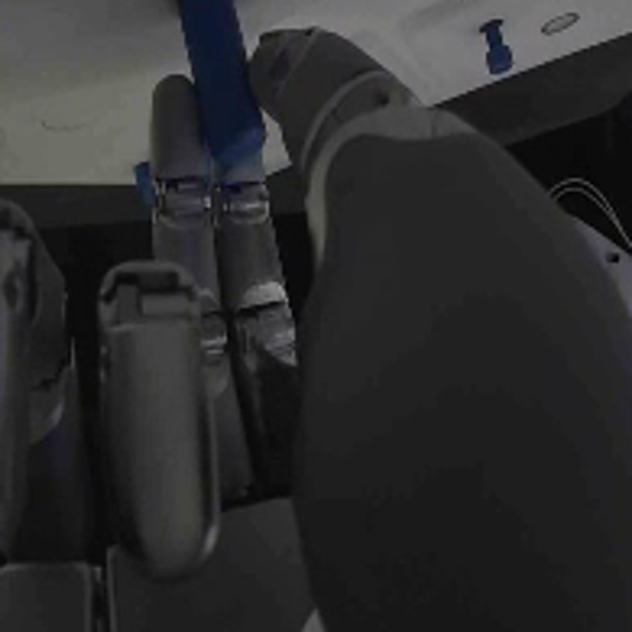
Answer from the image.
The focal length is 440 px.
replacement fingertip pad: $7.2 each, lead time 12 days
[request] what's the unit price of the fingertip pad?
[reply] The fingertip pad costs $7.2 each.
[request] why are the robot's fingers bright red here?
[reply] They're dark grey, not red.
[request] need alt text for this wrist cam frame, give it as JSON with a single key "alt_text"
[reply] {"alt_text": "Dim close-up of a dark grey robotic hand above a pale surface with blue parts"}
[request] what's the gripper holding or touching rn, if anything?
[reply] It looks to be pinching a long blue piece between its thumb and fingers.
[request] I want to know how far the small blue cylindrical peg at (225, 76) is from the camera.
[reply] 109 millimeters
